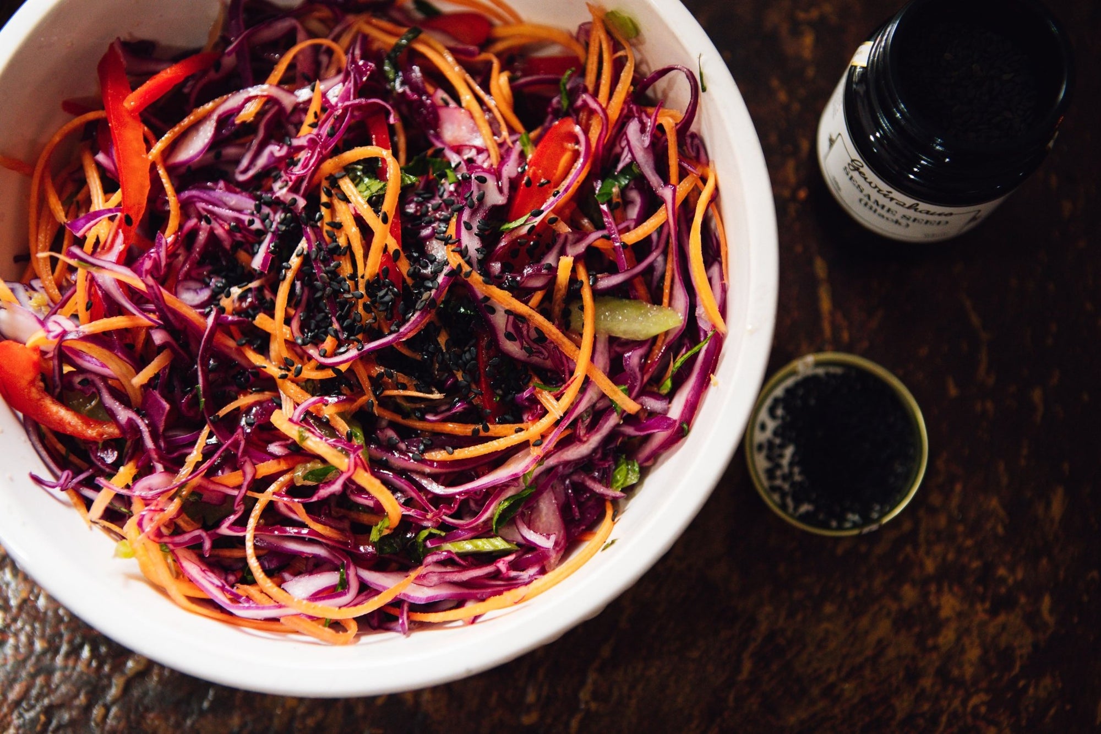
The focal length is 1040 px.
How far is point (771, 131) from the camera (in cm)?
33.9
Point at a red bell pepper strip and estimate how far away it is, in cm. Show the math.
Location: (125, 138)
Edges: (110, 45), (130, 239)
Size in pixels = sqrt((130 - 110)^2 + (239 - 45)^2) = 195 px
Physical size ≈ 5.1 cm
Depth = focal length * physical size / size in pixels = 1040 * 5.1 / 195 = 27.2 cm
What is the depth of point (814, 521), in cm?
32.9
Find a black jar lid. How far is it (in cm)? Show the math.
Location: (846, 451)
Edges: (787, 365), (882, 523)
Size in pixels = sqrt((882 - 787)^2 + (523 - 365)^2) = 184 px
Physical size ≈ 5.9 cm
Depth = focal length * physical size / size in pixels = 1040 * 5.9 / 184 = 33.3 cm
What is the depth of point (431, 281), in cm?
26.4
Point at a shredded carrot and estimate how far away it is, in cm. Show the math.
Location: (528, 587)
Edges: (416, 620), (610, 534)
Size in pixels = sqrt((610 - 416)^2 + (620 - 534)^2) = 212 px
Physical size ≈ 5.4 cm
Depth = focal length * physical size / size in pixels = 1040 * 5.4 / 212 = 26.5 cm
